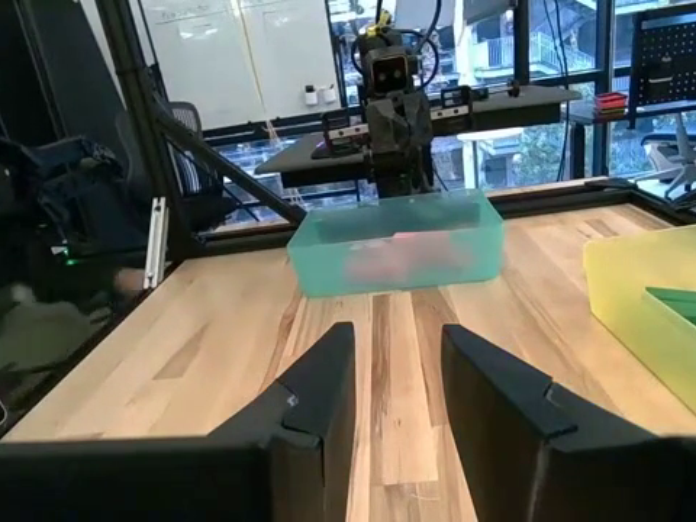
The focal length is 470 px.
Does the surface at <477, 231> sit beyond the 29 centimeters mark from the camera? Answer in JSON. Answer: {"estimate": true}
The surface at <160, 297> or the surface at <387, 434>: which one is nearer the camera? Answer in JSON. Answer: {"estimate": "surface at <387, 434>"}
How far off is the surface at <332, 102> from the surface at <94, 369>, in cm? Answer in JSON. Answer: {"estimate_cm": 305}
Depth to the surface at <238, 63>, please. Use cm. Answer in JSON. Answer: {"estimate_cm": 319}
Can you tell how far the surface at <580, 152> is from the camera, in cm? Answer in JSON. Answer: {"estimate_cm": 255}
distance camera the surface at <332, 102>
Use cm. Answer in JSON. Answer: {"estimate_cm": 328}
